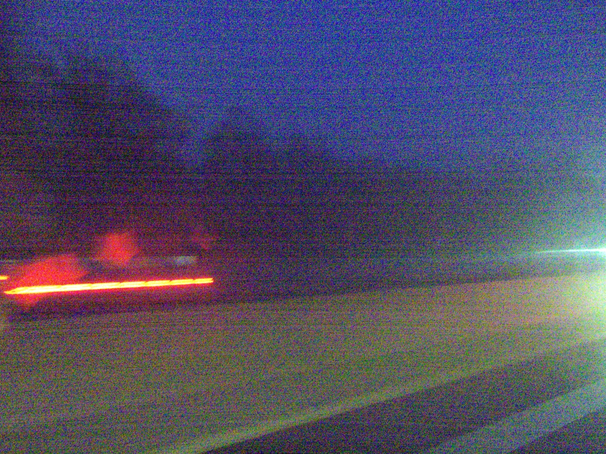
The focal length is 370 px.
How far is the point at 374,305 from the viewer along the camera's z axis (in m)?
3.67

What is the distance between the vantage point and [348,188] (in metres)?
63.7

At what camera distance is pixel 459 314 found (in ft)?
14.0

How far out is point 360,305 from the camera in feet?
11.7

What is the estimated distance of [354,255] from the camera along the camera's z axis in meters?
41.3

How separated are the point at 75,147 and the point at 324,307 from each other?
43292 millimetres

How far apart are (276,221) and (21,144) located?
23.4 meters

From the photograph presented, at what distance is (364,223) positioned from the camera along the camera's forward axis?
153 feet

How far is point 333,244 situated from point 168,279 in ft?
118

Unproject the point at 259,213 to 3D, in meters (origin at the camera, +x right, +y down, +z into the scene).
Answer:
(-4.60, -1.35, 39.34)

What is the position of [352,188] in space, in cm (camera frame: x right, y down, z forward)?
(837, -621, 6304)

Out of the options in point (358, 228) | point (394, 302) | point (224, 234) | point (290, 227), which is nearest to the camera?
point (394, 302)

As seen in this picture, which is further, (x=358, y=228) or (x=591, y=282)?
(x=358, y=228)

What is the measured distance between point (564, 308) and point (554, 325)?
458 mm

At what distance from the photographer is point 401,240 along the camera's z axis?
48.2 metres

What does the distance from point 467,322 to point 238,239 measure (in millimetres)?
33483

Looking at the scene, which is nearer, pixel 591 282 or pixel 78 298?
pixel 78 298

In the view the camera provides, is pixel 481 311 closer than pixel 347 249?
Yes

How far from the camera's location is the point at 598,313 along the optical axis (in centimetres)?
604

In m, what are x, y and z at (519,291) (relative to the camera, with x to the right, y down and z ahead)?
(2.89, 0.83, 5.05)

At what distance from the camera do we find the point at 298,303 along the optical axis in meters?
3.21

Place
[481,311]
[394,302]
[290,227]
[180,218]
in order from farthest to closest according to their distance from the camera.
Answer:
[290,227]
[180,218]
[481,311]
[394,302]

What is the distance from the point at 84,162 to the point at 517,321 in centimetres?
4285
